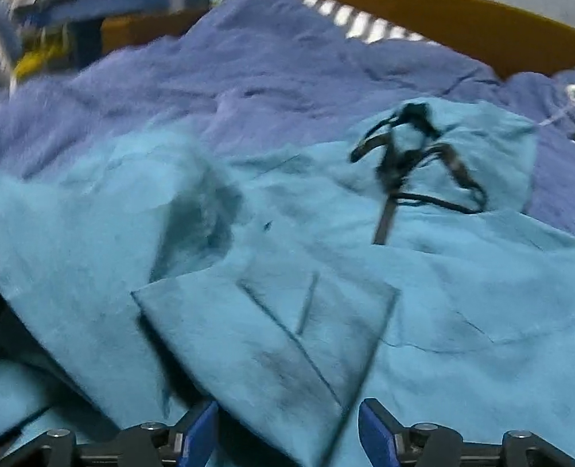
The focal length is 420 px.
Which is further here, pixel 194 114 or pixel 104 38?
pixel 104 38

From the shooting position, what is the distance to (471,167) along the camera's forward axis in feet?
1.504

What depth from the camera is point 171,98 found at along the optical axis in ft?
2.701

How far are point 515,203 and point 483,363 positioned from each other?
27.5 cm

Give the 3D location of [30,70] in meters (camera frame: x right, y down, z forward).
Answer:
(-1.481, -1.016, 2.033)

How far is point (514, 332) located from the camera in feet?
0.886

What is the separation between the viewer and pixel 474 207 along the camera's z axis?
0.439m

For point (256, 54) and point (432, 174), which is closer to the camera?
point (432, 174)

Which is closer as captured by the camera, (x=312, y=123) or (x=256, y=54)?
(x=312, y=123)

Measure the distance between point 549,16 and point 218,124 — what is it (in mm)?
1522

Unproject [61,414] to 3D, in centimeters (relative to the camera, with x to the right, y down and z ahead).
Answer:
(-14.4, 10.8, 22.1)

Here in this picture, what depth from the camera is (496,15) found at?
1382 millimetres

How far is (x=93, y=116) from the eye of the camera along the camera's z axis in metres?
0.725

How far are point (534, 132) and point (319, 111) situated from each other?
1.440ft

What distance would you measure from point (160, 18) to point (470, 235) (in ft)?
4.064

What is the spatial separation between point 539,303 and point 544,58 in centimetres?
157.5

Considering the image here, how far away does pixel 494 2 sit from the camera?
1372 millimetres

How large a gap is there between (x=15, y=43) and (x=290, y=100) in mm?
901

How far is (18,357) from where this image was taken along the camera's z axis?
24.1 centimetres

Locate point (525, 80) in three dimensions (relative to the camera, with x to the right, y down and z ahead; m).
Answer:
(0.739, -0.515, 1.137)

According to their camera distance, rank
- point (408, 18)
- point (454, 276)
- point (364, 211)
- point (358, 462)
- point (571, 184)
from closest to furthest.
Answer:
point (358, 462) < point (454, 276) < point (364, 211) < point (571, 184) < point (408, 18)

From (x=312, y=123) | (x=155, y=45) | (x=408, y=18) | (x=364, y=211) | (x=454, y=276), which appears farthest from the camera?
(x=408, y=18)

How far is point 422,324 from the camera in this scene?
291mm
